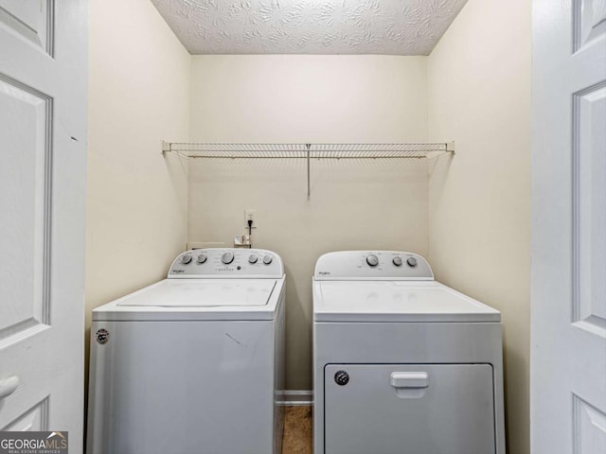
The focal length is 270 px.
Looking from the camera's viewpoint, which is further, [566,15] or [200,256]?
[200,256]

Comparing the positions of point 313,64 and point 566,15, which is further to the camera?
point 313,64

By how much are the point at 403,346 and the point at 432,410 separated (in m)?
0.25

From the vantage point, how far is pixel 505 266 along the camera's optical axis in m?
1.17

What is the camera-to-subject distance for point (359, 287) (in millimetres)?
1506

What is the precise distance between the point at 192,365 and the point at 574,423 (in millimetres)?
1070

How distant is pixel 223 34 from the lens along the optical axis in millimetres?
1699

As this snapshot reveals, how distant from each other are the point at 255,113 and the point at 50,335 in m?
1.66

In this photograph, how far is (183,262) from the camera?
170 centimetres

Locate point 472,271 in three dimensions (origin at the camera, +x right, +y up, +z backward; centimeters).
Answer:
(89, -24, -141)

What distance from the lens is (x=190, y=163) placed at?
1.92 m

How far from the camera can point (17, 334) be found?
59cm

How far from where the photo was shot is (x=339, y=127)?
1.90 m

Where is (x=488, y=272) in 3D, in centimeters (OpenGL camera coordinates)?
(89, -22, -128)

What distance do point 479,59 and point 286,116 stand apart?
115 centimetres

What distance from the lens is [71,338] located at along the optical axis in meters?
0.74

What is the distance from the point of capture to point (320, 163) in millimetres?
1911

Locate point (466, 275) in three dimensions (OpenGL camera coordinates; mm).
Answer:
(894, -267, -1457)

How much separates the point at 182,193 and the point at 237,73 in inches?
37.2

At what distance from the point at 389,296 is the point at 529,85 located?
1028 millimetres

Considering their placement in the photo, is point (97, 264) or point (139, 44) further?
point (139, 44)

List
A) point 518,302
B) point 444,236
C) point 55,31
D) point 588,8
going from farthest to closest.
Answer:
point 444,236, point 518,302, point 55,31, point 588,8

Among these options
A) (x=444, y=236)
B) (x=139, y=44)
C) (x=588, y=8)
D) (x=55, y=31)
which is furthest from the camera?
(x=444, y=236)
